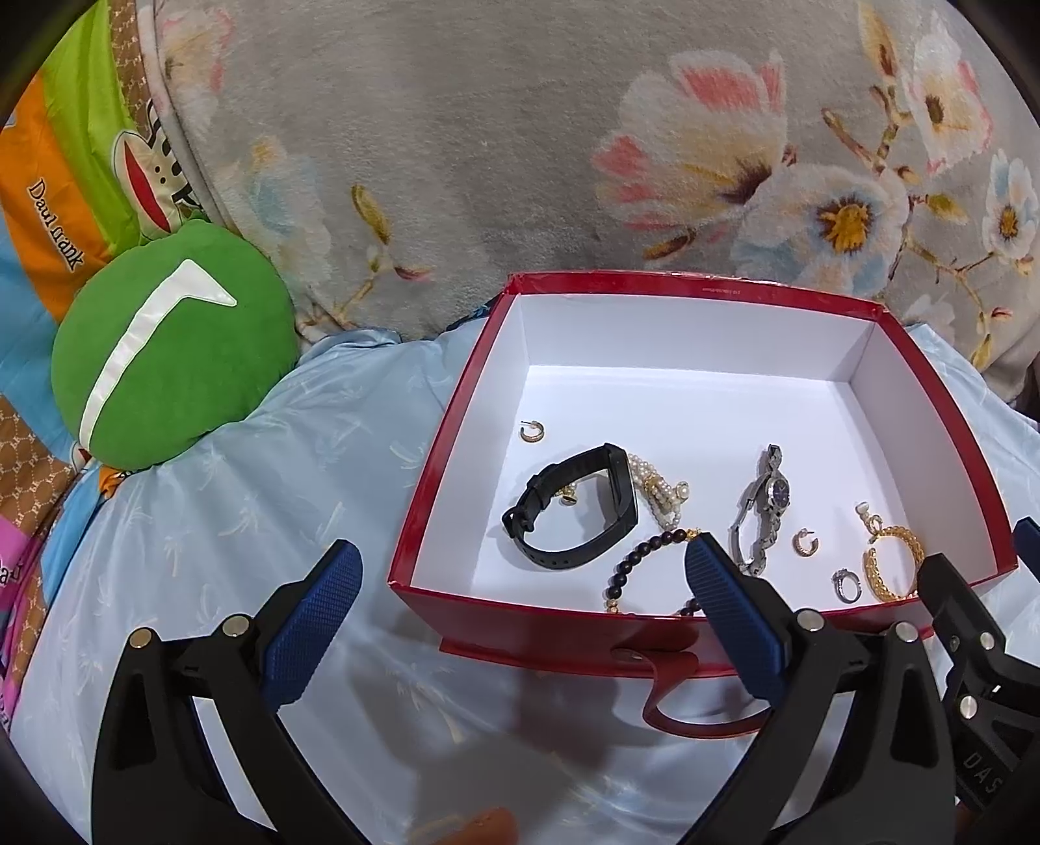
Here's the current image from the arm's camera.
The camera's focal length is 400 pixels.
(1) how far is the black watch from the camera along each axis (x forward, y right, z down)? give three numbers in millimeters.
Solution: (222, 52, 21)
